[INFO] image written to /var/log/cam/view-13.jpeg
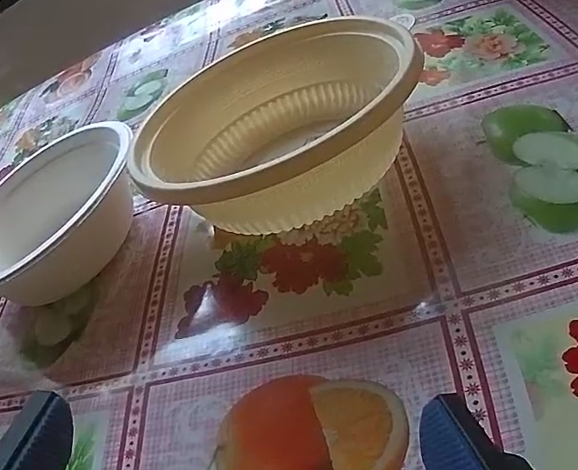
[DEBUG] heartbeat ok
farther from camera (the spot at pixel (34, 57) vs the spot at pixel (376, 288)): the spot at pixel (34, 57)
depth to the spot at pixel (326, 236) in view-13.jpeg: 229 mm
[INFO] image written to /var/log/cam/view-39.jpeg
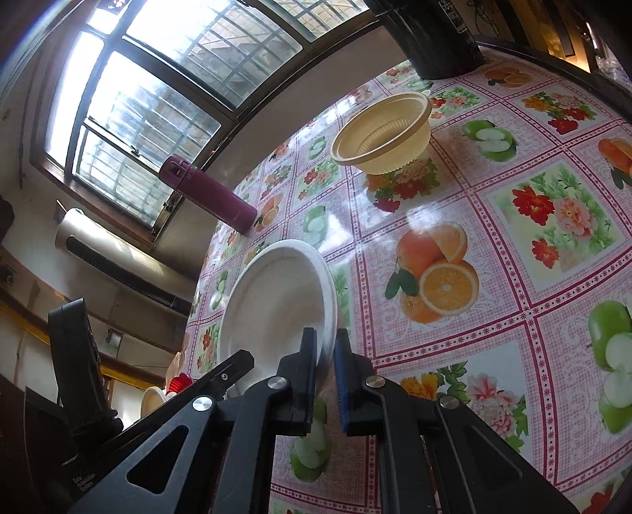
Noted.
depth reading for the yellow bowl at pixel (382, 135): 292 mm
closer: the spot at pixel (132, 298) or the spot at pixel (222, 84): the spot at pixel (222, 84)
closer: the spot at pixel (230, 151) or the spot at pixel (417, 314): the spot at pixel (417, 314)
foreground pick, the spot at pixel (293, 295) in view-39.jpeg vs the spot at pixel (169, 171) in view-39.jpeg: the spot at pixel (293, 295) in view-39.jpeg
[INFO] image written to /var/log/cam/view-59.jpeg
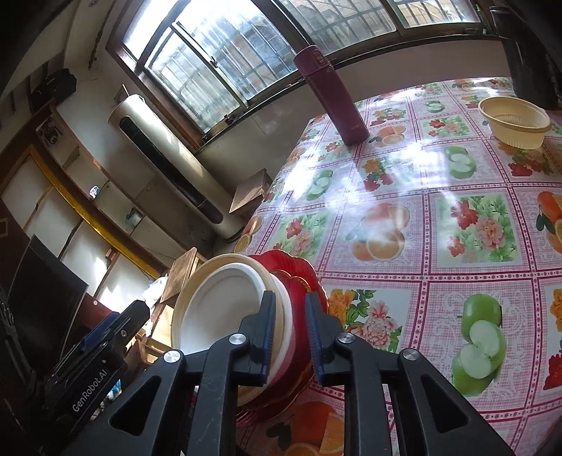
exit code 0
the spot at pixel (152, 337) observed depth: 1272 mm
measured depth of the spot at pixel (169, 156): 1497 mm
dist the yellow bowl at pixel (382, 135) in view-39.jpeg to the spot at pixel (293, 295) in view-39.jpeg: 259 mm
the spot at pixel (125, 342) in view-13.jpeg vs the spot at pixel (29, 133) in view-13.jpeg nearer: the spot at pixel (125, 342) in view-13.jpeg
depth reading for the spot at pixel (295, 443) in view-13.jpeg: 165 mm
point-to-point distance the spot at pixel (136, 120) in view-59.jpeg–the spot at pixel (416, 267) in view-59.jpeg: 1978 mm
